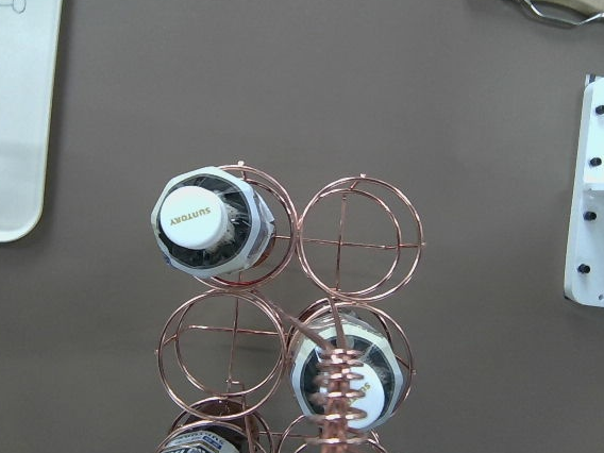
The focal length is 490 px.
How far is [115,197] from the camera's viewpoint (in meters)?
0.483

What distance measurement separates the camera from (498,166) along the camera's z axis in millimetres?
557

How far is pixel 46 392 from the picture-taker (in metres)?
0.470

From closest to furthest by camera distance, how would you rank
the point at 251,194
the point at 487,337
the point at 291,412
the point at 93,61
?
the point at 251,194 < the point at 93,61 < the point at 291,412 < the point at 487,337

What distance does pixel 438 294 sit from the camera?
0.544m

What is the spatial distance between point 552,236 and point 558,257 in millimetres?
26

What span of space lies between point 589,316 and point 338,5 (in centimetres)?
45.0

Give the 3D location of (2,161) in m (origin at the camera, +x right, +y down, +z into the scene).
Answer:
(-0.284, -0.062, 0.462)

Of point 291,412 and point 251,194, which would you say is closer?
point 251,194

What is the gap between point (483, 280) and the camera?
553mm

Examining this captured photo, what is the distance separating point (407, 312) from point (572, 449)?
0.258 metres

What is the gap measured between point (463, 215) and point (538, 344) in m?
0.172

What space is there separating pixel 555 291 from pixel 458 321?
0.122 meters

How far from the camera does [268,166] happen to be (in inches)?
20.13

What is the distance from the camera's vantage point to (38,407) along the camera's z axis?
469 mm

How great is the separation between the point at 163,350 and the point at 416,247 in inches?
11.21

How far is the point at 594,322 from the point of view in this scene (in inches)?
22.75

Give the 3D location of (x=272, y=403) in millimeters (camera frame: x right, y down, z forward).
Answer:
(-30, 183, 511)

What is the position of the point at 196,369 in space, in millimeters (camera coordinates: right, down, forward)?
(-107, 144, 497)

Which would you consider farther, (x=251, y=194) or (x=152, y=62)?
(x=152, y=62)

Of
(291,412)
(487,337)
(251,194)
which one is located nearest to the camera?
(251,194)

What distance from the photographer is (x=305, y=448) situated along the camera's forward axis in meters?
0.509

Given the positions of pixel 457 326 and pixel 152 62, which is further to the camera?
pixel 457 326
